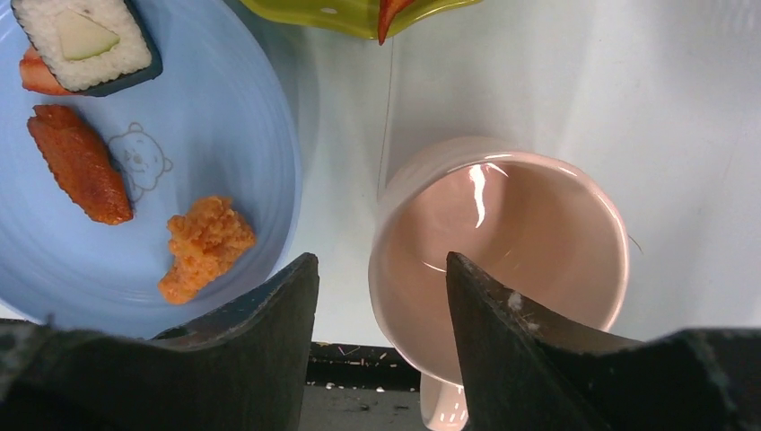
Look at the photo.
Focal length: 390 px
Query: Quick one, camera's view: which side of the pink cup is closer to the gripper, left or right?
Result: left
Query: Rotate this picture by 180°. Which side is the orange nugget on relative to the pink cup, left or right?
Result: right
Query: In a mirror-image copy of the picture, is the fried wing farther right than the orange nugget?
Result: yes
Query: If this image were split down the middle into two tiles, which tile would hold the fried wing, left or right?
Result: left
